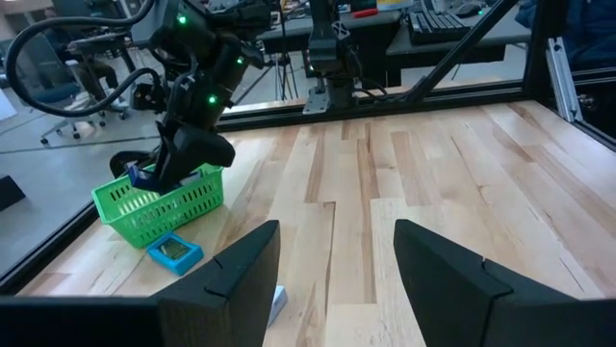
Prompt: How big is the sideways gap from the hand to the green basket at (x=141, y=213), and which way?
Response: left by 21.1 centimeters

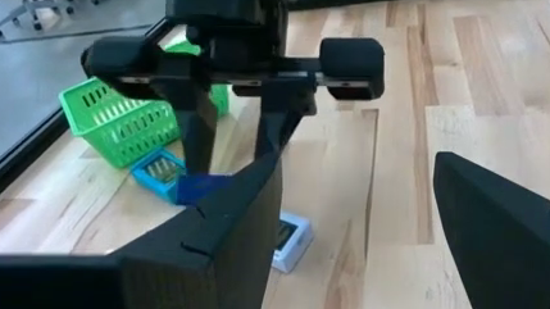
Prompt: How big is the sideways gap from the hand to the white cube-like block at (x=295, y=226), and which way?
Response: left by 2.9 centimeters

